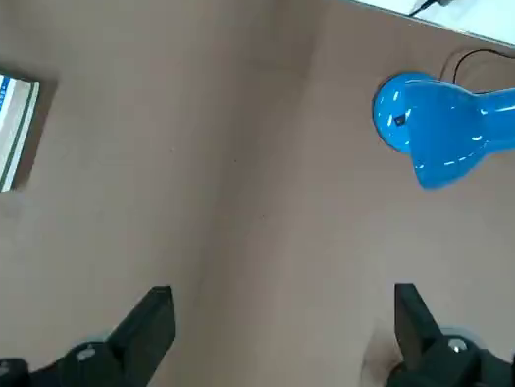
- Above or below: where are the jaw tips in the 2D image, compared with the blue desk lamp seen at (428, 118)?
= below
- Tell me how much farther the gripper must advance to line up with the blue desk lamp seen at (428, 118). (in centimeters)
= 18.2
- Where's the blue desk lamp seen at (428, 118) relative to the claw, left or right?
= right
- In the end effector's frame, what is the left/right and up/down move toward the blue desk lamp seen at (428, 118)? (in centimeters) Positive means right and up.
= (11.2, 6.5)
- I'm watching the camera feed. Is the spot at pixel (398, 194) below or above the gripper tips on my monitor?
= above
